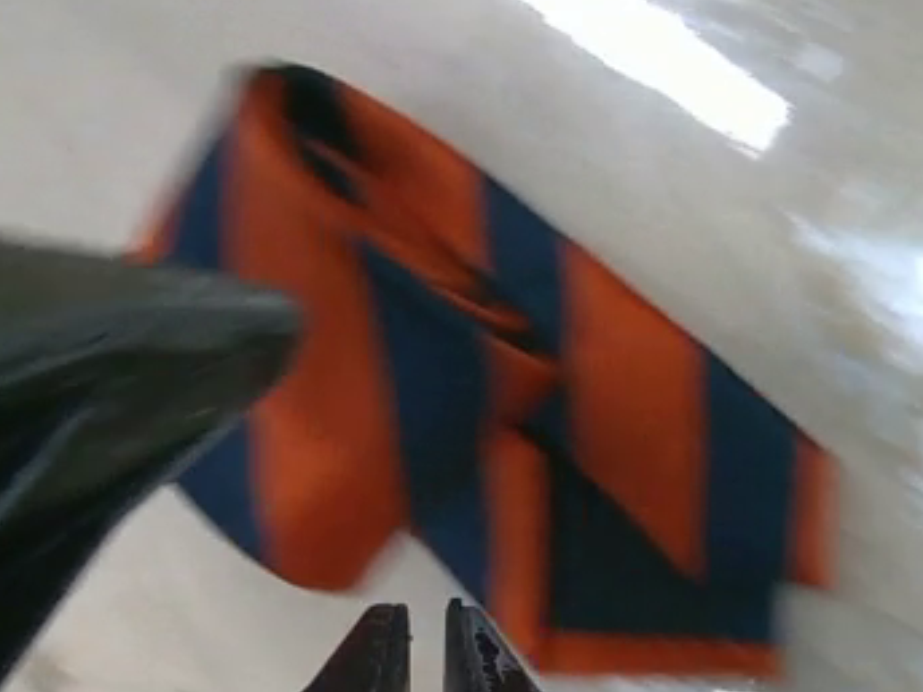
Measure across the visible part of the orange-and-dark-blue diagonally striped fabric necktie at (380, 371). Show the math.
Actual size ≈ 13.6 cm
Edges: (159, 224), (775, 634)
Size in the image = √((775 − 159)² + (634 − 224)²) = 740 px
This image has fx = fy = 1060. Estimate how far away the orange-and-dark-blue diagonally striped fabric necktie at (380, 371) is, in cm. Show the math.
Distance = focal length × actual size ÷ size in the image = 1060 × 13.6 ÷ 740 = 19.5 cm
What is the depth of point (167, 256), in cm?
18.1
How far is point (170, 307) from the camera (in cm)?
8.9
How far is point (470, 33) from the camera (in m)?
0.215
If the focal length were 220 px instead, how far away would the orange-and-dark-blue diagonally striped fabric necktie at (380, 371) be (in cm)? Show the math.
Distance = focal length × actual size ÷ size in the image = 220 × 13.6 ÷ 740 = 4.0 cm
